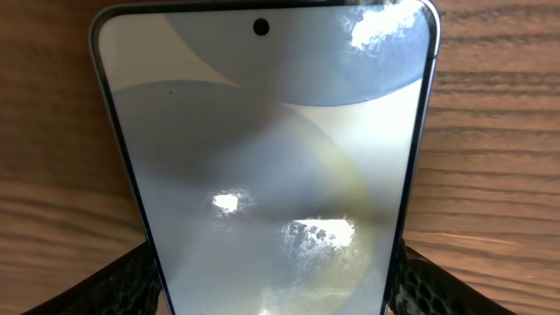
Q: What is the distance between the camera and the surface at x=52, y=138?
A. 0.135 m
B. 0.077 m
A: B.
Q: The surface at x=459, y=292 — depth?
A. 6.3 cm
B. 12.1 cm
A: A.
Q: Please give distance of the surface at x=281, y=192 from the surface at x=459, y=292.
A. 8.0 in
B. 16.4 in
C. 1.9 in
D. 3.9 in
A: C.
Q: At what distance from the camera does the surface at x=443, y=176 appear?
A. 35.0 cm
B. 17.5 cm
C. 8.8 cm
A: C.
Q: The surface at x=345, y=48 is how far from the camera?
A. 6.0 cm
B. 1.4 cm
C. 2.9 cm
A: A.
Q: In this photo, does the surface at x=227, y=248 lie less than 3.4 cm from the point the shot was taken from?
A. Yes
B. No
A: B.
